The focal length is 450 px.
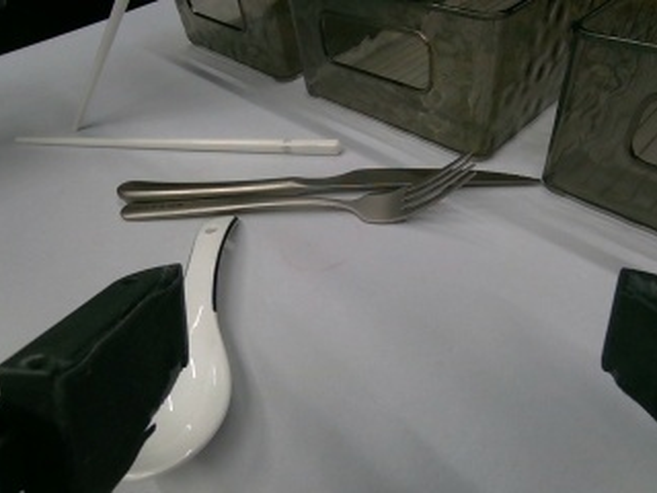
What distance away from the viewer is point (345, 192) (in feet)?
0.775

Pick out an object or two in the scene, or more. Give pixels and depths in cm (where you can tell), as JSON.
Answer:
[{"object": "spoon", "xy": [196, 360]}, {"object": "fork", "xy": [325, 206], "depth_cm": 23.3}]

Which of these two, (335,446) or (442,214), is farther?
(442,214)

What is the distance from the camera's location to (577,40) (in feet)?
0.550

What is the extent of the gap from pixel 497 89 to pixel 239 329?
0.540 feet

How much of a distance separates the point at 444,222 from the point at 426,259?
0.025 meters

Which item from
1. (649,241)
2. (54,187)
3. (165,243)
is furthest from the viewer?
(54,187)

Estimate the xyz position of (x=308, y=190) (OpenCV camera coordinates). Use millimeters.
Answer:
(-10, -30, 238)

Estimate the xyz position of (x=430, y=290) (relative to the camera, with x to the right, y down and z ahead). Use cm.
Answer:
(4.3, 1.8, 18.5)

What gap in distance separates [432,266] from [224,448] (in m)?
0.109

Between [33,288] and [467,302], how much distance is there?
20.7 cm

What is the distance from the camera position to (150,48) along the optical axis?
436 mm

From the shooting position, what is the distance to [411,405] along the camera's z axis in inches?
6.02

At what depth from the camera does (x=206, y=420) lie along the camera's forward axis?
15.4cm

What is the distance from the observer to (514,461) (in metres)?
0.135

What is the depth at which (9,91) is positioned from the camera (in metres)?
0.411

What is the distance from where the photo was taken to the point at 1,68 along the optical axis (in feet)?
1.487

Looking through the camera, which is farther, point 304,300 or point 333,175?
point 333,175
